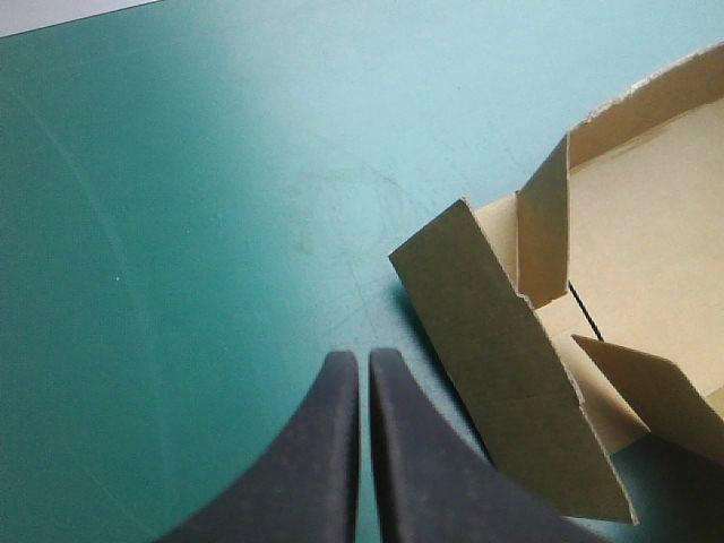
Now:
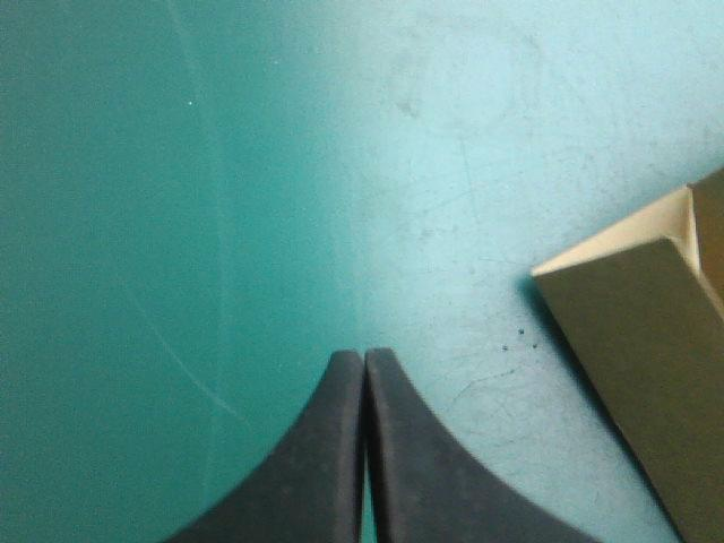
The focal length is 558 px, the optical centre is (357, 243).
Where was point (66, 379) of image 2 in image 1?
out of view
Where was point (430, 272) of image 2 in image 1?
hidden
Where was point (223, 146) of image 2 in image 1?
[150, 308]
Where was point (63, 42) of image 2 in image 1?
out of view
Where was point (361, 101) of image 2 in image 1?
[262, 249]
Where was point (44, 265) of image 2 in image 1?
out of view
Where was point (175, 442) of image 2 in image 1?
out of view
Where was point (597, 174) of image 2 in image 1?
hidden
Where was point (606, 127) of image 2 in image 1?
hidden
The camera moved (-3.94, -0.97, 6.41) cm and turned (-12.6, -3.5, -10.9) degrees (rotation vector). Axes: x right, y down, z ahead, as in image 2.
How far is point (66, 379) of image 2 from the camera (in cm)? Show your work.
Match in image 1: out of view, so can't triangulate
Depth by eye ~ 32.3 cm
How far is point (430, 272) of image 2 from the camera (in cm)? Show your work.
Match in image 1: hidden, so can't triangulate
Depth by eye ~ 32.8 cm
